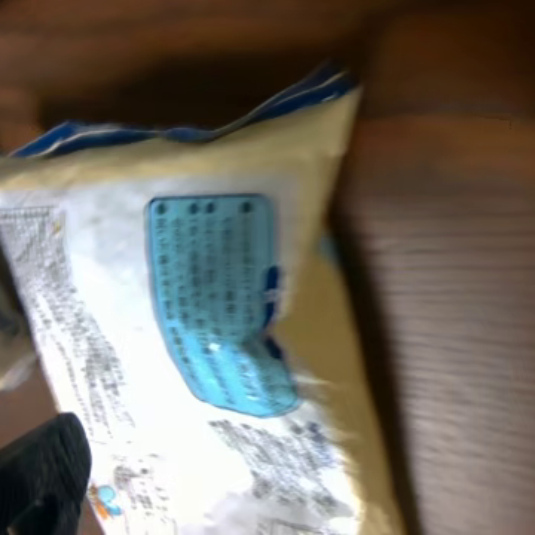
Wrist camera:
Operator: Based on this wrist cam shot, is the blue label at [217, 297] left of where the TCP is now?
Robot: yes
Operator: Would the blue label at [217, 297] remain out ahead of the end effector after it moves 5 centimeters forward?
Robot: no
